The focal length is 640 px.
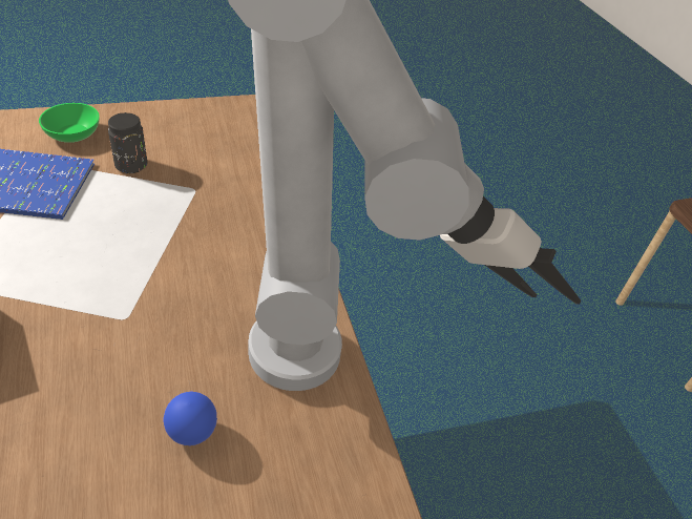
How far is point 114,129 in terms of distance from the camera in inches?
44.14

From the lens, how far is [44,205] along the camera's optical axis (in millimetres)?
1089

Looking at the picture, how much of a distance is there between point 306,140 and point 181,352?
0.428 meters

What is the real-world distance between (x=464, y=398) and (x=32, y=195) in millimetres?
1395

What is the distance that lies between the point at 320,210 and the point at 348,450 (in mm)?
329

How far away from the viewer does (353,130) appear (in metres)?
0.614

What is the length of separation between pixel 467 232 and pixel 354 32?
0.841ft

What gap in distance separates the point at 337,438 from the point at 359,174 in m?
2.018

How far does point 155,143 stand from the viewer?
1.267m

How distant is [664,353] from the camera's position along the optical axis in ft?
7.280

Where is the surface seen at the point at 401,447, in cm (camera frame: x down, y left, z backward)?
(54.3, -16.1, -185.6)

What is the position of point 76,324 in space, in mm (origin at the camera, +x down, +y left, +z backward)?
(95, 399, -930)

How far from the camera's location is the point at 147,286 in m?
0.997

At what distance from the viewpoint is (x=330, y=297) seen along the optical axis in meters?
0.785

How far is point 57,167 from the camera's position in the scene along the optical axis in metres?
1.165

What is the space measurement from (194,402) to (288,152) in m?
0.343

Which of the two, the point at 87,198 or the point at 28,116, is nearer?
the point at 87,198

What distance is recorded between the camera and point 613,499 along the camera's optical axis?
1.813m

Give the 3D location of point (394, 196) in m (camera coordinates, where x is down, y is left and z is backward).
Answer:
(-0.061, -0.047, -0.626)
